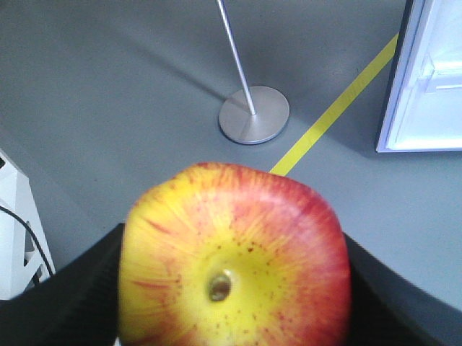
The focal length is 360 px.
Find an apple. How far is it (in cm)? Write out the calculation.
Position in the image: (234, 256)
Edges: (121, 254), (346, 254)
Span in the image = 346 - 121 = 225 px
Real span ≈ 5.9 cm
Depth = focal length · real span / span in the image = 360 · 5.9 / 225 = 9.4 cm
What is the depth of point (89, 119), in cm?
161.2
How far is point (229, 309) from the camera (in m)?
0.088
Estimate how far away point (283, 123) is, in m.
1.329
